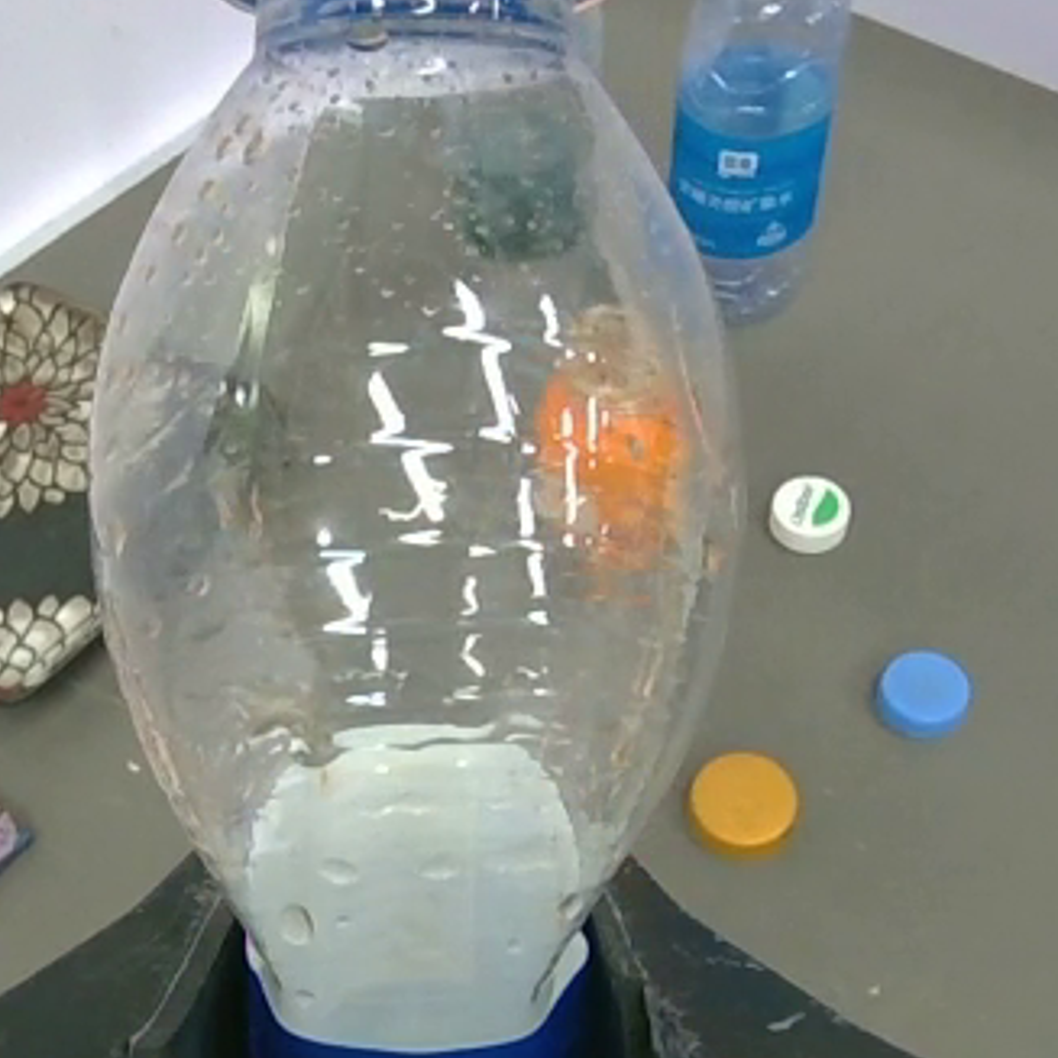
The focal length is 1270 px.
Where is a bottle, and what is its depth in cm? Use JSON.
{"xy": [415, 428], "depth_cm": 8.5}
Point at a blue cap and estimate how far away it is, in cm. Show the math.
Position in the image: (926, 690)
Opposite edges: (881, 674), (965, 716)
Span in pixels = √((965 − 881)² + (716 − 674)²) = 94 px
Real span ≈ 3.4 cm
Distance = focal length × real span / span in pixels = 1270 × 3.4 / 94 = 45.9 cm
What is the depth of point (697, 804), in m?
0.468
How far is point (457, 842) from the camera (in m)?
0.087
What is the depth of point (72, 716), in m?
0.535
